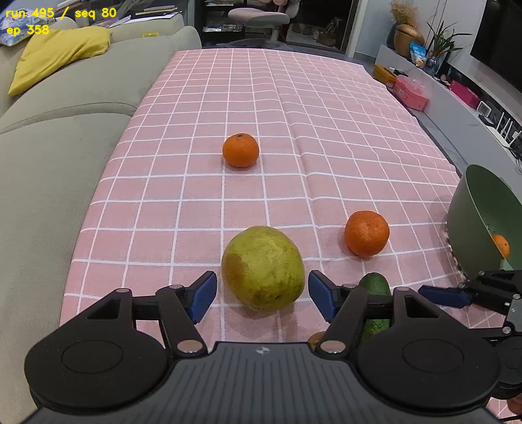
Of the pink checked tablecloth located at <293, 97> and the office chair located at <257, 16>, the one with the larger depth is the office chair.
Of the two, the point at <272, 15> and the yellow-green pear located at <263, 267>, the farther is the point at <272, 15>.
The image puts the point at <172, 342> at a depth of 61 millimeters.
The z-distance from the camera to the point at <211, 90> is 424 millimeters.
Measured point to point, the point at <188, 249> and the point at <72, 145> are 316 millimeters apart.
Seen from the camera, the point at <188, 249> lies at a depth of 224 millimeters.
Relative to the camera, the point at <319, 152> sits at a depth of 329 millimeters.
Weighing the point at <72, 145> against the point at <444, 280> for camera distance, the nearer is the point at <444, 280>.
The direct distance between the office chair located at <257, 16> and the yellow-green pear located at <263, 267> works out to 1893 millimeters.
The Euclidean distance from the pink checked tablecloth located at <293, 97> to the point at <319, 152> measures 174 millimeters.
